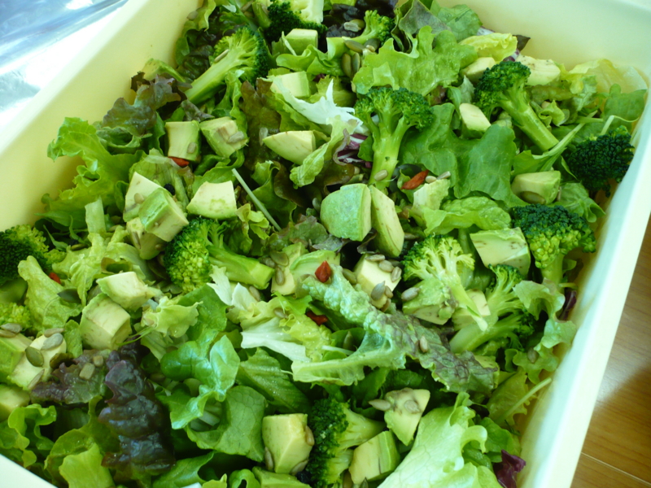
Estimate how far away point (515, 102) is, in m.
0.40
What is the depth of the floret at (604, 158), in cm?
39.6
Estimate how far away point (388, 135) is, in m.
0.39
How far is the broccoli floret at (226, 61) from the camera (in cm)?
46.4
